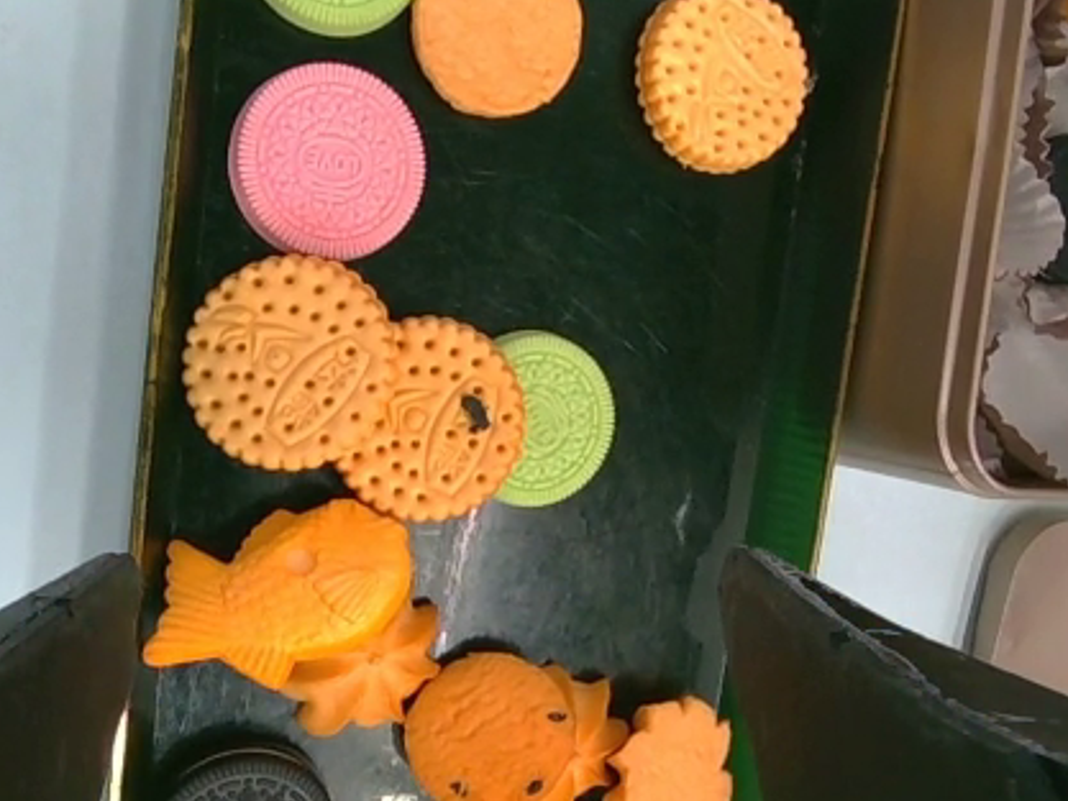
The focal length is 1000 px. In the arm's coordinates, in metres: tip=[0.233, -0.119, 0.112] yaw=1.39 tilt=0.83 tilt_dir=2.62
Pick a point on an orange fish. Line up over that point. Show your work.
Orange fish: at (318, 582)
Spot straight below the gripper: (293, 485)
Gap right in the image ≈ 0.000 m
Gap up in the image ≈ -0.019 m
Image right, in the arm's axes = (cos(yaw), sin(yaw)) = (cos(1.39), sin(1.39)) = (0.180, 0.984)
Image up, in the arm's axes = (-sin(yaw), cos(yaw)) = (-0.984, 0.180)
Move = gap right * image right + gap up * image up = 0.000 * (0.180, 0.984) + (-0.019) * (-0.984, 0.180) = (0.019, -0.003) m
New position = tip + move = (0.233, -0.119) + (0.019, -0.003) = (0.252, -0.122) m
Distance to move = sqrt(0.019^2 + (-0.003)^2) = 0.019 m
Lined up to begin with (within 0.02 m)? 0.019 < 0.02, so yes
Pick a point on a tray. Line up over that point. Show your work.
Tray: at (705, 287)
Spot straight below the gripper: (293, 485)
Gap right in the image ≈ 0.115 m
Gap up in the image ≈ 0.048 m
Image right, in the arm's axes = (cos(yaw), sin(yaw)) = (cos(1.39), sin(1.39)) = (0.180, 0.984)
Image up, in the arm's axes = (-sin(yaw), cos(yaw)) = (-0.984, 0.180)
Move = gap right * image right + gap up * image up = 0.115 * (0.180, 0.984) + 0.048 * (-0.984, 0.180) = (-0.027, 0.122) m
New position = tip + move = (0.233, -0.119) + (-0.027, 0.122) = (0.206, 0.003) m
Distance to move = sqrt((-0.027)^2 + 0.122^2) = 0.125 m
Lined up to begin with (within 0.02 m)? 0.125 >= 0.02, so no
